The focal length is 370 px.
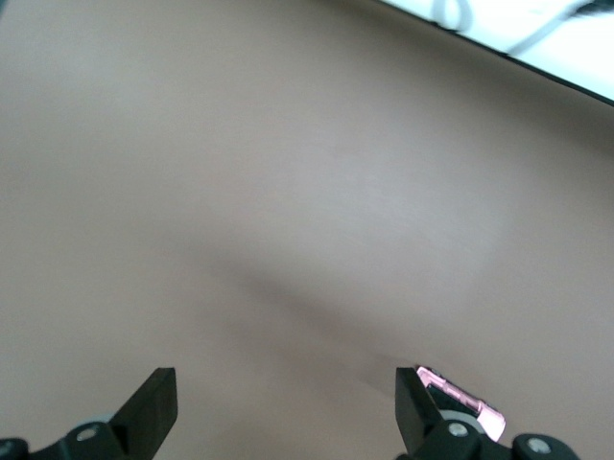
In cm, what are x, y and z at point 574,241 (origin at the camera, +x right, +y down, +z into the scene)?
(33.5, 1.0, 46.7)

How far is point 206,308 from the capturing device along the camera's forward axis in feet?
1.697

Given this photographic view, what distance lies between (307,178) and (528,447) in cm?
43.0

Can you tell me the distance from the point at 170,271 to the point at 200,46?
31.6 cm

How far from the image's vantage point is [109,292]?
531 mm

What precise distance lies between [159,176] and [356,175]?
27.4 centimetres

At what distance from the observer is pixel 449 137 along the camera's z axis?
1.575 feet

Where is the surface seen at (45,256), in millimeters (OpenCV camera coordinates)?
(-388, 33, 540)

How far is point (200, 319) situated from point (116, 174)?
0.239 m

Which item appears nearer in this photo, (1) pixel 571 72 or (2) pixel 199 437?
(1) pixel 571 72

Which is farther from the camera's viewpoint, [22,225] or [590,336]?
[22,225]

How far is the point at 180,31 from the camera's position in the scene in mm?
513

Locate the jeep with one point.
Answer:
(469, 407)

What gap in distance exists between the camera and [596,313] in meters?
0.466

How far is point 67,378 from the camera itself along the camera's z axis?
0.540m

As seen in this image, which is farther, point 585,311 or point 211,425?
point 211,425

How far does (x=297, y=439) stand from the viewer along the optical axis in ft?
1.663

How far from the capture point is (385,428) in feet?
1.623
